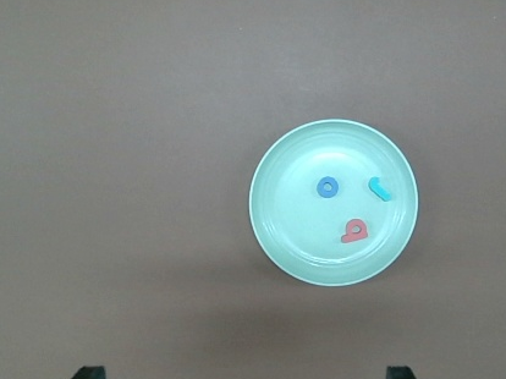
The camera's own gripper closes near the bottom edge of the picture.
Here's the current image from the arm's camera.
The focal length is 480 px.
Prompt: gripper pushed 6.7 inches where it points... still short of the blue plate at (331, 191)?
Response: Yes.

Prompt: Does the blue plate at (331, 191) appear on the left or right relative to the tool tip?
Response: right

